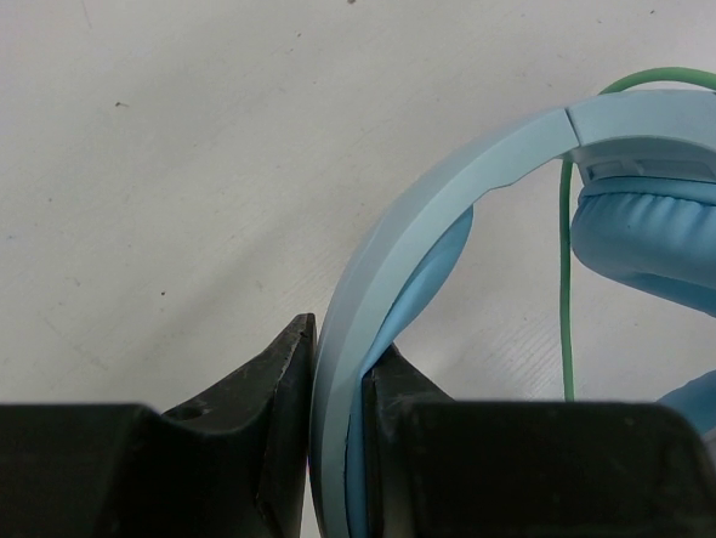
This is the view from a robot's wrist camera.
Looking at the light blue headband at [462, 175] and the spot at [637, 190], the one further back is the spot at [637, 190].
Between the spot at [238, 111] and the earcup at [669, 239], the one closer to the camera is the earcup at [669, 239].
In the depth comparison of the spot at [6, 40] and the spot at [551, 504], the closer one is the spot at [551, 504].
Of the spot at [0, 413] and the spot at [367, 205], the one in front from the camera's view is the spot at [0, 413].
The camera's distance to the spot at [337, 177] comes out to 36.5 centimeters.
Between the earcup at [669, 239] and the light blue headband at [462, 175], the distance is 6.0 centimeters.
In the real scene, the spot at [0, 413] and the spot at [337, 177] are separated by 34.1 centimeters, point to point.
